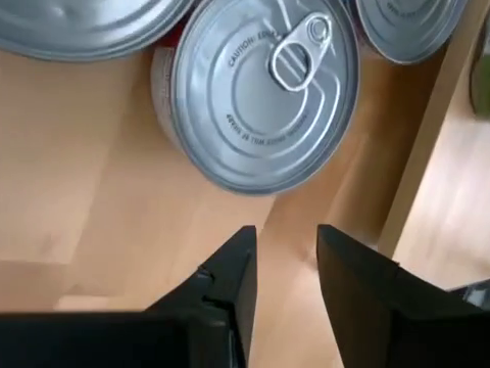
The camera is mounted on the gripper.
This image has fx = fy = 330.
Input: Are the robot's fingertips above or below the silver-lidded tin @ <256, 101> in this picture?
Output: Below
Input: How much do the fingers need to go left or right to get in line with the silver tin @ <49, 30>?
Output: Left by 6.4 cm
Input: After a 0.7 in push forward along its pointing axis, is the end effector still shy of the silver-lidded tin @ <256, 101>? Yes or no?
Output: Yes
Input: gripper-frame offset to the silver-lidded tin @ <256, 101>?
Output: Left by 0.9 cm; up by 4.1 cm; forward by 3.6 cm
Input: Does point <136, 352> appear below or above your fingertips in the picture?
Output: Below
